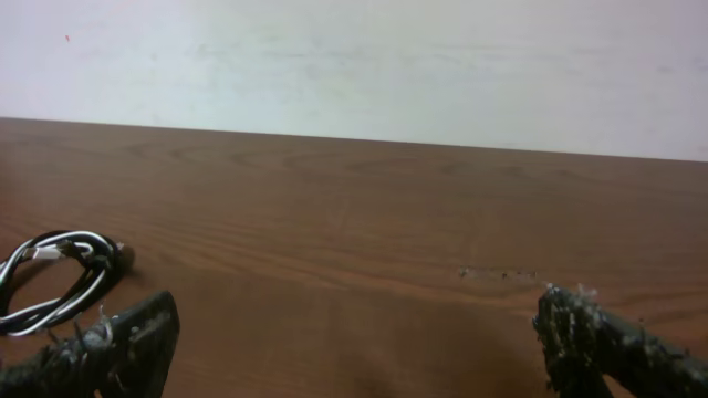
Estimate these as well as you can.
Calculate the distance from the spot at <226, 189> to the spot at <365, 332>. (in centimetres) No need to be exact.

29

Compute the norm of the vector from the spot at <341, 230> to the spot at <227, 37>. (in centimetres) No need to be exact.

39

Which is the more faraway one, the spot at <672, 364> or the spot at <635, 61>?

spot at <635, 61>

Judging by depth only, is the spot at <227, 37> nearer to the viewer than the spot at <341, 230>? (yes/no)

No.

how far apart the spot at <672, 364> and the spot at <450, 271>
(in centimetres) No need to be exact.

29

Which object, the spot at <450, 271> or the spot at <365, 332>, has more distance to the camera?

spot at <450, 271>

How far away does the spot at <226, 189> sit from the point where this was shot? (in centimetres) No need to be exact.

49

